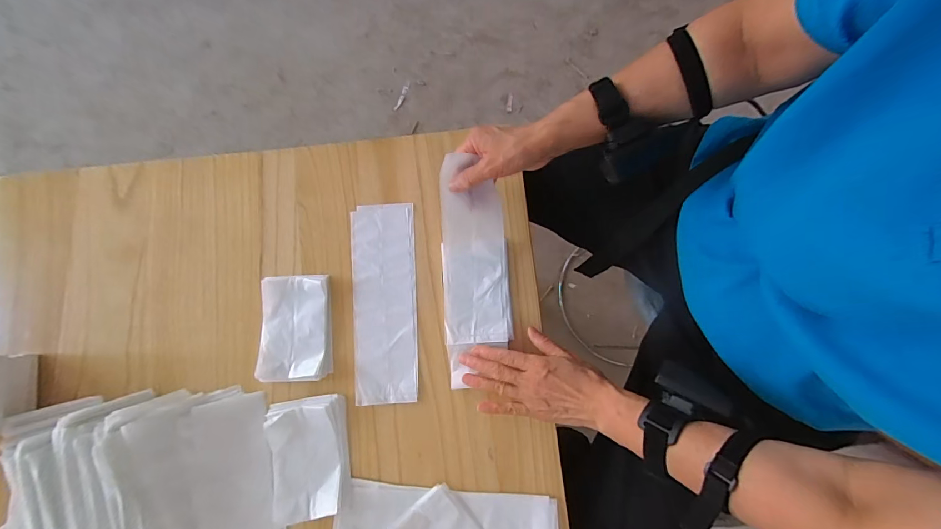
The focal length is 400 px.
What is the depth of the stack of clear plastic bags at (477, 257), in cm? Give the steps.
Opposite edges: (450, 152), (465, 388)
Real size ≈ 28.8 cm
Size in pixels = √((465 − 450)² + (388 − 152)²) = 236 px
Depth = focal length × real size ÷ size in pixels = 400 × 28.8 ÷ 236 = 48.8 cm
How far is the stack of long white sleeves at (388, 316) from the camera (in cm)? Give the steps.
Opposite edges: (381, 205), (387, 404)
Real size ≈ 25.9 cm
Size in pixels = √((387 − 381)² + (404 − 205)²) = 199 px
Depth = focal length × real size ÷ size in pixels = 400 × 25.9 ÷ 199 = 52.1 cm
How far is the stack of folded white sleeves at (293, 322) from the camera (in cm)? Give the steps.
Opposite edges: (293, 275), (293, 381)
Real size ≈ 13.4 cm
Size in pixels = 381 − 275 = 106 px
Depth = focal length × real size ÷ size in pixels = 400 × 13.4 ÷ 106 = 50.6 cm
